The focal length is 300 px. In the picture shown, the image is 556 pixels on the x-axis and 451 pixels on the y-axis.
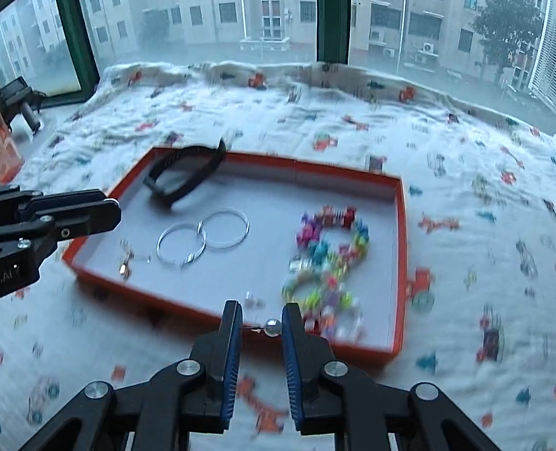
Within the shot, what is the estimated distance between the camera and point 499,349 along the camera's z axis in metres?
0.190

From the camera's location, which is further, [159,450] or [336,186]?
[336,186]

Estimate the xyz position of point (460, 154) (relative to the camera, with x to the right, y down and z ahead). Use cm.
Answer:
(26.8, -10.3, 37.2)

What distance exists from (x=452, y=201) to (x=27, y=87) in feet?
3.248

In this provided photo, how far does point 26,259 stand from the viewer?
0.094 meters

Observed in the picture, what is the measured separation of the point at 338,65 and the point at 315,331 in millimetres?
442

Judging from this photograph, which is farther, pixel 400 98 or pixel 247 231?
pixel 400 98

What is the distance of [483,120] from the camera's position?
1.438ft

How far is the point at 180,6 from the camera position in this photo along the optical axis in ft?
1.537

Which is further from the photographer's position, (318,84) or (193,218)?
(318,84)

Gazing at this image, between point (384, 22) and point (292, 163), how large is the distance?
35.0 cm

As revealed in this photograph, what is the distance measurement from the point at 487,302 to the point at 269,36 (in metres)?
0.547

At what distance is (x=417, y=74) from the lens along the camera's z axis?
1.538 feet

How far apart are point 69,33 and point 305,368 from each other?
2.745 ft

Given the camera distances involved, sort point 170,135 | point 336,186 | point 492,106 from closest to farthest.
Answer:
point 336,186 → point 170,135 → point 492,106

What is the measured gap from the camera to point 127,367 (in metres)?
0.193

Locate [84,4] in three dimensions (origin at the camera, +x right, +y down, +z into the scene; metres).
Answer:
(-0.457, -0.547, 0.463)

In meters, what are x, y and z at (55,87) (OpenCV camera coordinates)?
(-0.681, -0.439, 0.669)

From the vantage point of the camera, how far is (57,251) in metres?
0.274

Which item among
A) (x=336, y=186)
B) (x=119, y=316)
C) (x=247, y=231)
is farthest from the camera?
(x=336, y=186)

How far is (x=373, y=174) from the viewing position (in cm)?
30.3

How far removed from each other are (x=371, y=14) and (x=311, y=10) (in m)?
0.105

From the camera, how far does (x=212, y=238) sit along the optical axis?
28.2 centimetres
